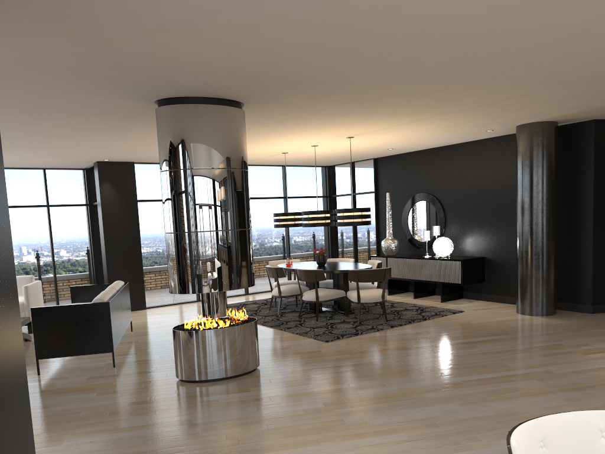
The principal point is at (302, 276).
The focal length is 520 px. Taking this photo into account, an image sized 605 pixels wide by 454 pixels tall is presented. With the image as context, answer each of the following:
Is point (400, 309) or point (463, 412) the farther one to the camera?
point (400, 309)

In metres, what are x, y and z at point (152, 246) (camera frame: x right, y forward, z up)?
(-2.85, 9.94, 0.58)

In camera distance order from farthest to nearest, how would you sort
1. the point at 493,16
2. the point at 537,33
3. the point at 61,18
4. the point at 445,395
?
the point at 445,395
the point at 537,33
the point at 493,16
the point at 61,18

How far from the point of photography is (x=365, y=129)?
7.15 metres

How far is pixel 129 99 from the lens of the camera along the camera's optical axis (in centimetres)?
484

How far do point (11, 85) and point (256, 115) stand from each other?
249 centimetres

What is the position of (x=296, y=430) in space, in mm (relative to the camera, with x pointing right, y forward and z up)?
(-46, 3895, -1142)

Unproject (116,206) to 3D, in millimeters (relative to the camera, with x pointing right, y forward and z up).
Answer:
(-3359, 9399, 1268)

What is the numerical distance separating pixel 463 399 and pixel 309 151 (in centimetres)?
603

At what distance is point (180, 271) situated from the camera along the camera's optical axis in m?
5.02

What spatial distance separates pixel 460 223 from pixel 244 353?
5.49 meters

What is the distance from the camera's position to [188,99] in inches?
191

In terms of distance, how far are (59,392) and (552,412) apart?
14.4 ft

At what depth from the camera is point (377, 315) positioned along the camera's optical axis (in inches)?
316

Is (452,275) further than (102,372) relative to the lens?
Yes

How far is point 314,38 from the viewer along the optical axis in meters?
3.43

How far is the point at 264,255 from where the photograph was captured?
11.3 m

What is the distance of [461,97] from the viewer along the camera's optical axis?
5422mm

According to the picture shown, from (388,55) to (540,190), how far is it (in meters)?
4.41

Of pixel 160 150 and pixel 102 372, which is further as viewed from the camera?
pixel 102 372

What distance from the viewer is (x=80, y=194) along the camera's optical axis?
1026 cm

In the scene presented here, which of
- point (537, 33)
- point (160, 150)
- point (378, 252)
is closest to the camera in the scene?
point (537, 33)

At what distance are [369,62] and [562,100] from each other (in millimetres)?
2999
